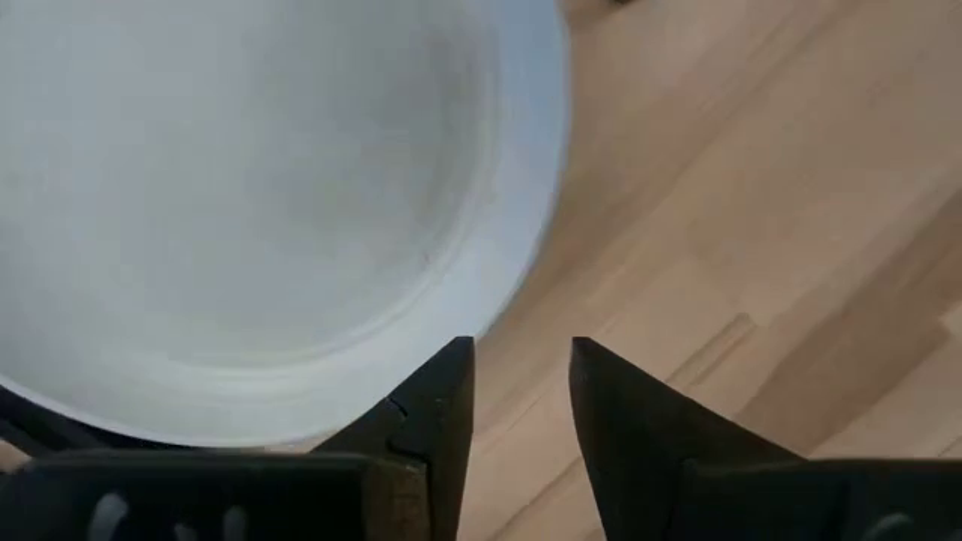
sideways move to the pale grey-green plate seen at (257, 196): left: 82mm
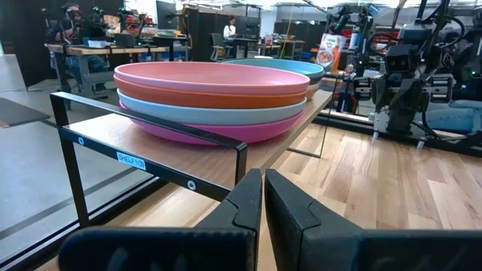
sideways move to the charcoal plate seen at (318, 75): right: 106mm
